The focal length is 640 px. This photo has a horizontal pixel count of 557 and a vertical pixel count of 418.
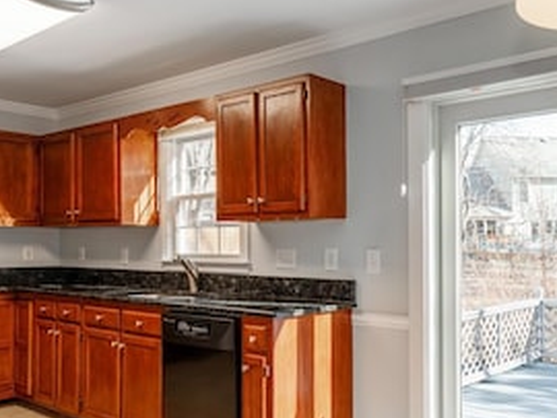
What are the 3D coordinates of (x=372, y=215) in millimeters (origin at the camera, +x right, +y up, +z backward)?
(532, -43, -3493)

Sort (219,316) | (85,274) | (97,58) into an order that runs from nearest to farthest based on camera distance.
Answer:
(219,316), (97,58), (85,274)

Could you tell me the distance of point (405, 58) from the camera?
11.1 ft

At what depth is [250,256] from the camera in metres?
4.20

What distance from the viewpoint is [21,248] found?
18.8ft

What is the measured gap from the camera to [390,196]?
11.2 ft

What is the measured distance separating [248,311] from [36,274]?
3173 mm

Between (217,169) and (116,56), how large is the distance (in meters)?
1.01

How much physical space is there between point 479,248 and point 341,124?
3.47ft

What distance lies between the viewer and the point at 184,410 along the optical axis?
11.8 feet

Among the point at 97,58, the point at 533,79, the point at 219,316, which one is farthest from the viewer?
the point at 97,58

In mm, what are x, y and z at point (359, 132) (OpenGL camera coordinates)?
(471, 418, -3581)

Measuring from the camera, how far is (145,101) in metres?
5.06

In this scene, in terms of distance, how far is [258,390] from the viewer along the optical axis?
3.19 meters

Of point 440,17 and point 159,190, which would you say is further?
point 159,190

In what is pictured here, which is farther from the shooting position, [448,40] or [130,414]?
[130,414]

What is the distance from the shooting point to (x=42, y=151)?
5547mm

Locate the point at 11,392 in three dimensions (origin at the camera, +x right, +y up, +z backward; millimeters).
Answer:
(-2033, -1434, -5033)

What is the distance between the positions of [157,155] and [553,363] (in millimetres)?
3202

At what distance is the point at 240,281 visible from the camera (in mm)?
4244

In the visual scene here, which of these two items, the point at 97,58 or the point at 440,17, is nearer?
the point at 440,17

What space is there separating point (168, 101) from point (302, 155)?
5.61 feet

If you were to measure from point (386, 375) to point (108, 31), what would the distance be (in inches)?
97.2
